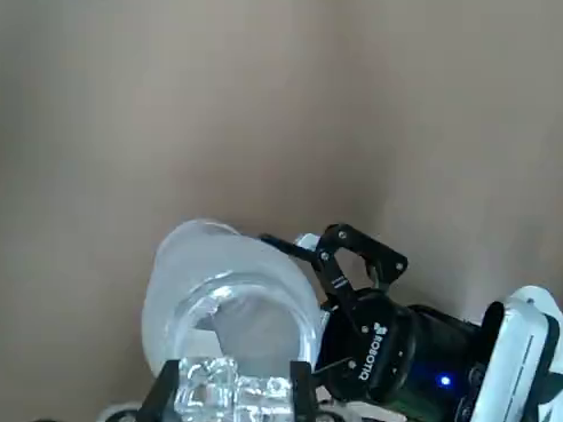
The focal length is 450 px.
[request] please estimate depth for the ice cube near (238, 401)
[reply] ~5.3 inches
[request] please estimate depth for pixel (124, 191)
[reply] ~15.1 inches
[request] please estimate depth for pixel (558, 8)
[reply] ~19.2 inches
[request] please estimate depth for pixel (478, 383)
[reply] ~11.3 inches
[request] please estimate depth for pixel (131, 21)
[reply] ~15.1 inches
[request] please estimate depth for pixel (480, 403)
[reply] ~10.8 inches
